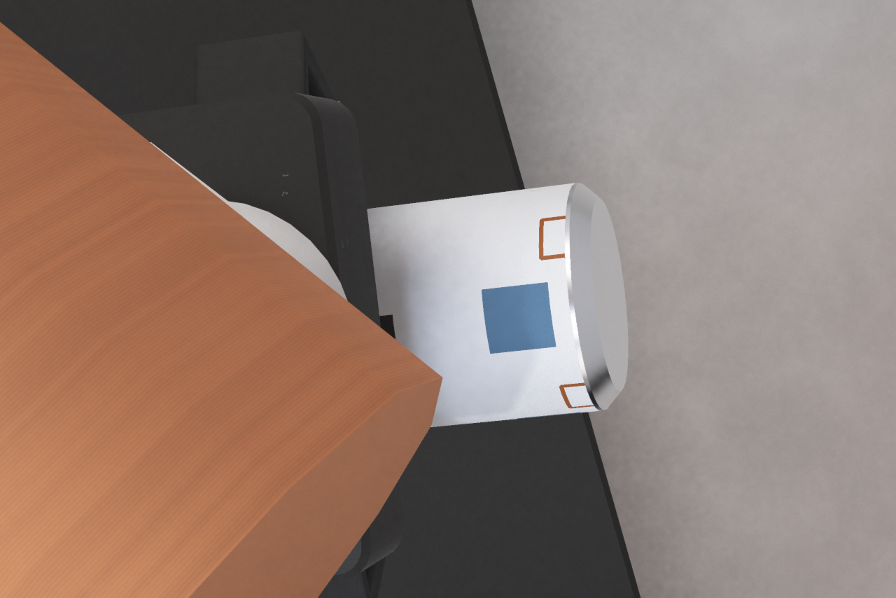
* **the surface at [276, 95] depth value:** 0.397 meters.
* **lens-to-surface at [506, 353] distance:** 0.445 meters.
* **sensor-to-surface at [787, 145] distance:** 1.356 meters.
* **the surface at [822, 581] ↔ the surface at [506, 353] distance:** 0.915 meters.
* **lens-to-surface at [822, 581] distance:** 1.313 meters.
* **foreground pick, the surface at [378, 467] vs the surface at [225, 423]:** The surface at [225, 423].
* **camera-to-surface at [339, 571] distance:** 0.398 meters.
